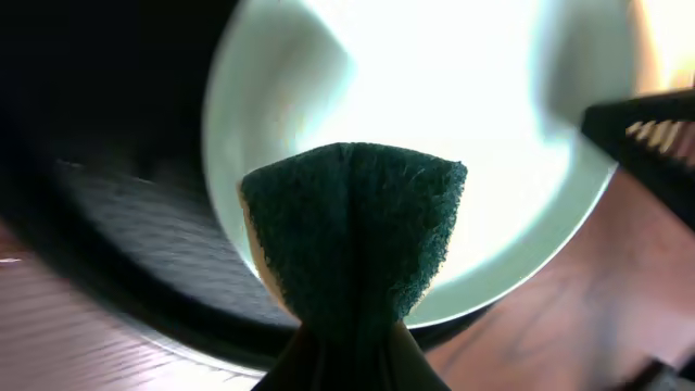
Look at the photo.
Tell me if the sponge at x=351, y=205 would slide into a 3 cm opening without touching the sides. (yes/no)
no

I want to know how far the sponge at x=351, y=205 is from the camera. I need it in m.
0.079

